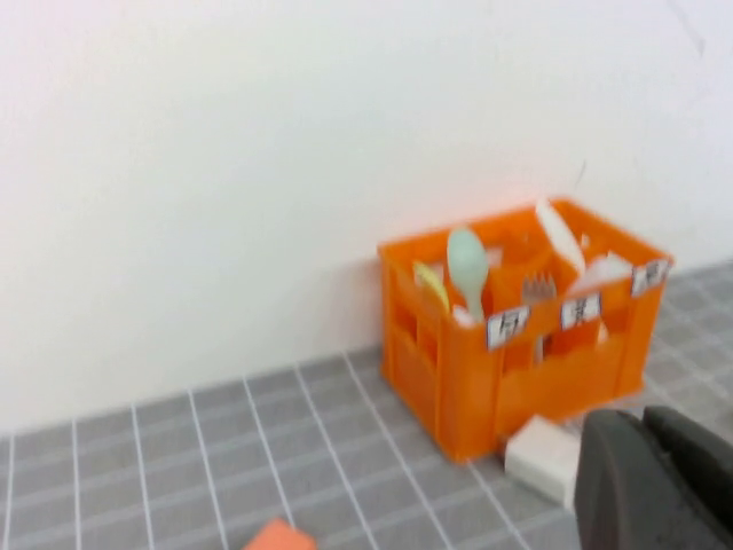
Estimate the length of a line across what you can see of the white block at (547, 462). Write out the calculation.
True size ≈ 5.1 cm
Endpoints: (533, 488), (565, 432)
Apparent size = sqrt((565 - 533)^2 + (488 - 432)^2) = 64 px
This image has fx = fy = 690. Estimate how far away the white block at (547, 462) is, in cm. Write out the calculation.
Distance = focal length * true size / apparent size = 690 * 5.1 / 64 = 55.0 cm
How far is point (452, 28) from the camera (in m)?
0.532
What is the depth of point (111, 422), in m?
0.598
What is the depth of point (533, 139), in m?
0.614
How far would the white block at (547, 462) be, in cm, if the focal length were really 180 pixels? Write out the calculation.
Distance = focal length * true size / apparent size = 180 * 5.1 / 64 = 14.3 cm
